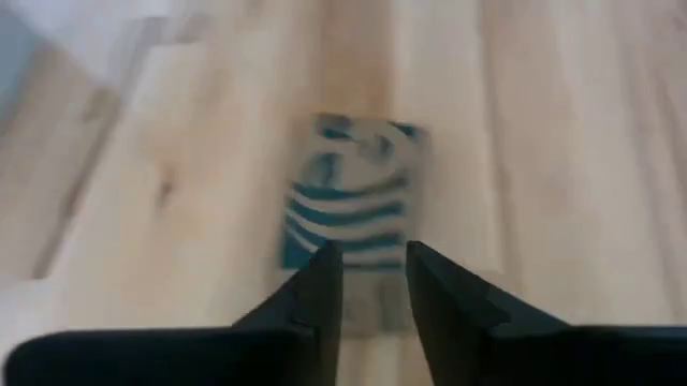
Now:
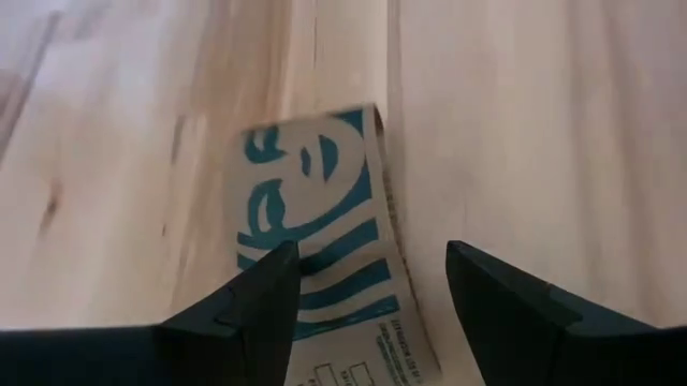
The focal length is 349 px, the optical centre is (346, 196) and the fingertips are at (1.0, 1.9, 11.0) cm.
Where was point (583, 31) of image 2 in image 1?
[637, 87]
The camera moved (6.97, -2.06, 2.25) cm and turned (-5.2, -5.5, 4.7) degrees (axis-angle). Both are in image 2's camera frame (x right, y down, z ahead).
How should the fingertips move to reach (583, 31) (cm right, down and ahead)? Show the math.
Same point in image 1: (637, 87)
Lens distortion: small
Corrected for the turn = (637, 87) rotated by (5.2, 5.5, -4.7) degrees = (699, 10)
Parallax in x = 699 - 583 = 116 px
Pixels from centre = 699 - 346 = 353 px
Depth = (focal length * move right - pixels from centre * move ahead) / parallax = (349 * 6.97 - 353 * 2.25) / 116 = (2432.53 - 794.25) / 116 = 1638.28 / 116 = 14.1 cm
Right of the camera ≈ 9.7 cm
Down from the camera ≈ -6.8 cm
From the fingertips = (right, down, depth) - fingertips = (9.7, -6.8, 14.1) - (1.0, 1.9, 11.0) = (8.7, -8.7, 3.1) cm
If I closed now, would that point be between the fingertips? no
